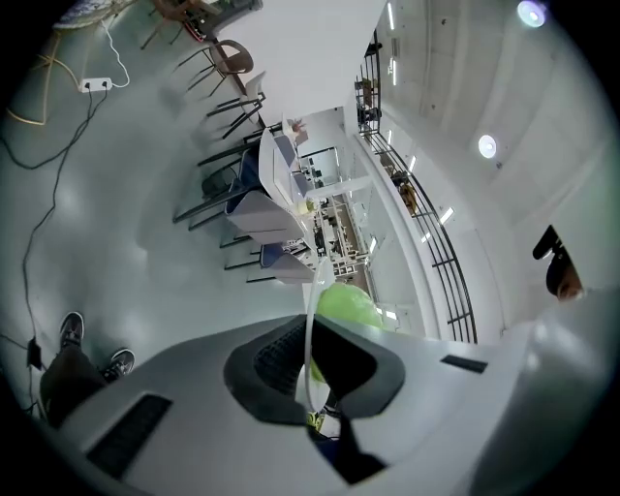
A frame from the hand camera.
Depth-wise, of pixel x=294, y=233 and pixel x=401, y=221, the nearer is pixel x=294, y=233.
Judging by eye, pixel x=240, y=248 is 1.5m from the camera.
Compared with pixel x=417, y=289, pixel x=425, y=142 is farther from the lens by 0.9m.
Pixel x=235, y=290 sits 1.3m from the camera.
